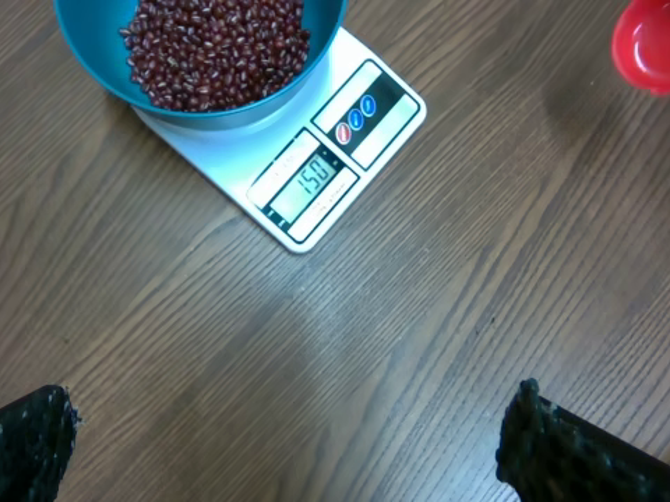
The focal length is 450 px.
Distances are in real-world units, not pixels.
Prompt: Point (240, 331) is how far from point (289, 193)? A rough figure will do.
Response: 11 centimeters

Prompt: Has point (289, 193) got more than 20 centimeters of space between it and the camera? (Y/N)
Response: Y

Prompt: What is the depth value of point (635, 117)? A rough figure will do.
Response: 38 centimeters

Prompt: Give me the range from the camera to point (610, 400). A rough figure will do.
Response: 35 centimeters

